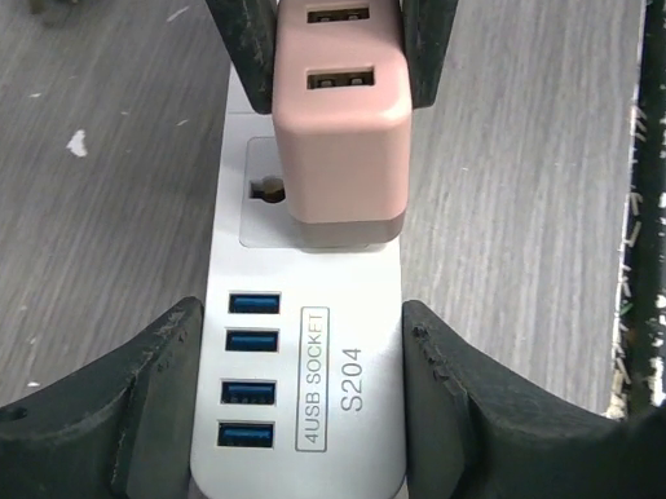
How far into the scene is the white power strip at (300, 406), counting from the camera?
Somewhere near 0.126 m.

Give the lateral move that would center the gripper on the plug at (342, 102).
Just about 0.009 m right.

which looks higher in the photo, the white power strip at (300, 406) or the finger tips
The finger tips are higher in the photo.

